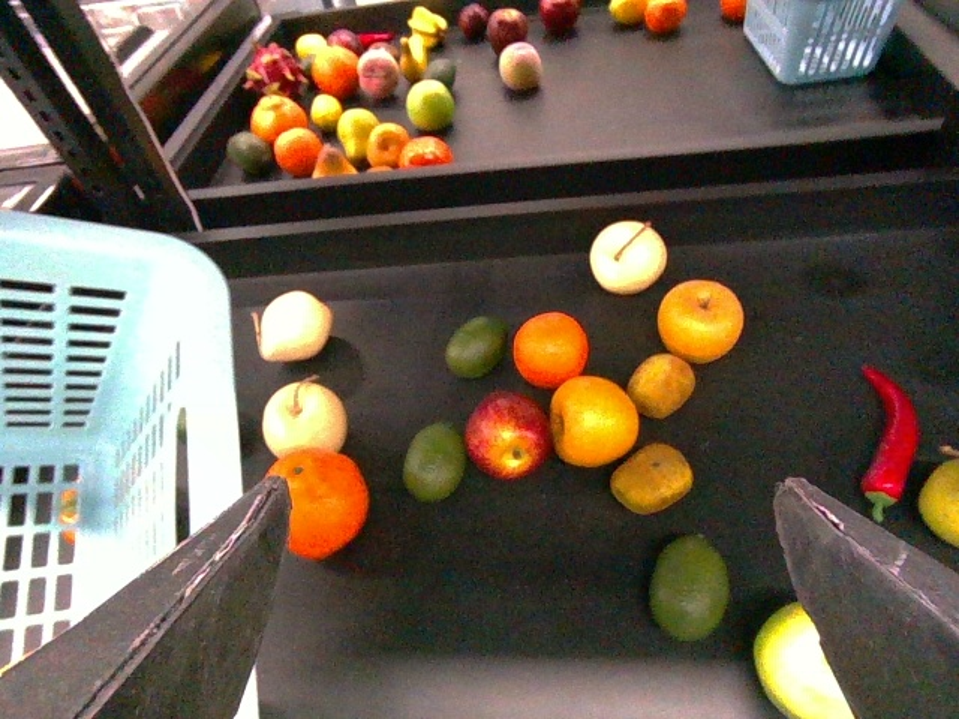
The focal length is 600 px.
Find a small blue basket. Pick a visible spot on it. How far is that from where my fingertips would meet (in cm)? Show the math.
Where the fingertips would meet: pixel (526, 500), depth ≈ 10.0 cm
Small blue basket: pixel (817, 38), depth ≈ 102.2 cm
Forward = object depth - fingertip depth = 102.2 - 10.0 = 92.2 cm
Right of the fingertips ≈ 57.7 cm
Down from the fingertips ≈ -59.1 cm
Total distance = sqrt(forward^2 + right^2 + down^2) = sqrt(92.2^2 + 57.7^2 + (-59.1)^2) = 123.8 cm
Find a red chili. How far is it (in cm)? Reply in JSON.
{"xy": [896, 435], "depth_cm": 55.7}
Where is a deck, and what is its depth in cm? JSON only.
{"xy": [526, 629], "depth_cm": 50.2}
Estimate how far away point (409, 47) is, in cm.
134.1
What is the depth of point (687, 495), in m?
0.567
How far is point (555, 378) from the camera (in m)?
0.634
